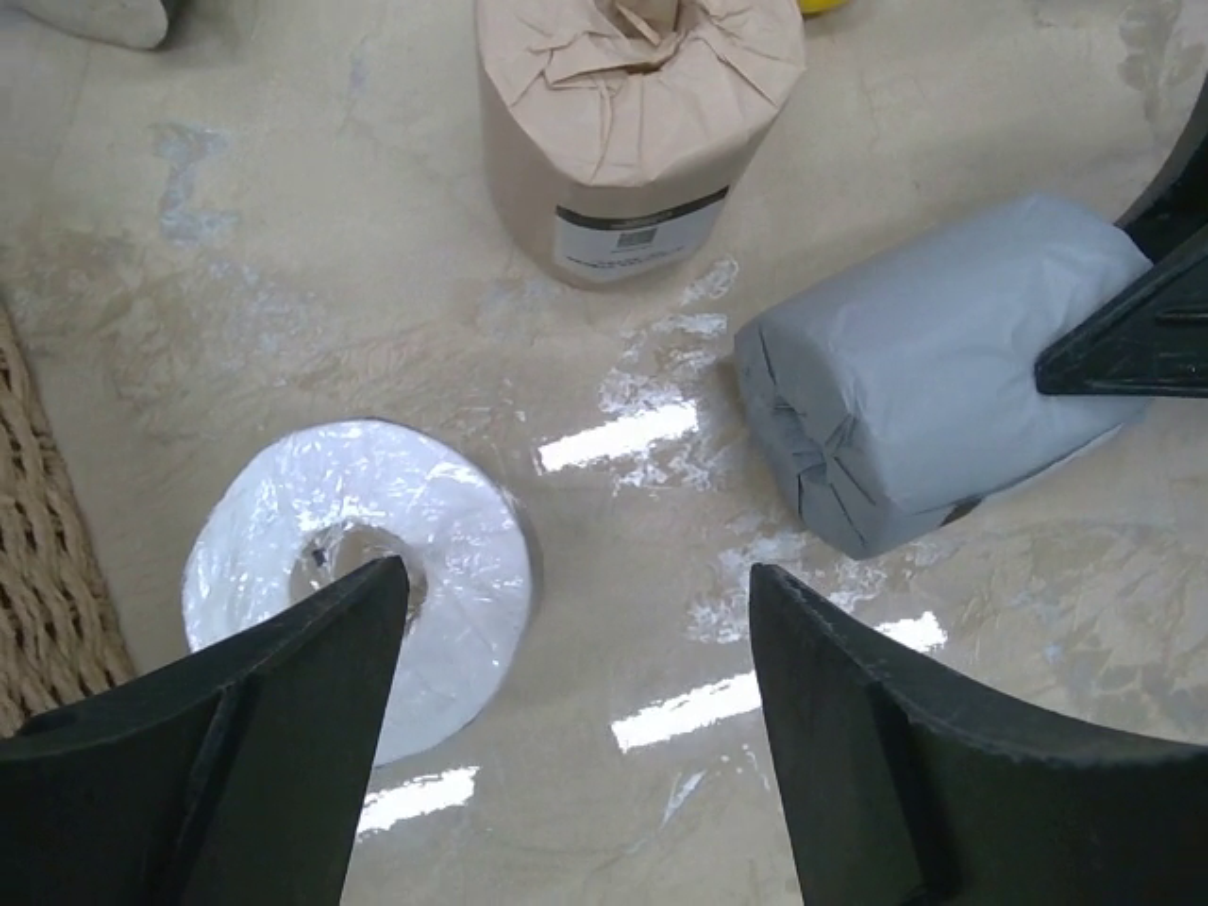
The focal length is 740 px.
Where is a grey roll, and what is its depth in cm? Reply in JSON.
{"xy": [895, 406], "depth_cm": 22.4}
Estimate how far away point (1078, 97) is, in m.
0.358
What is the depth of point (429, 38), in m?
0.339
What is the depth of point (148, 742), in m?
0.064
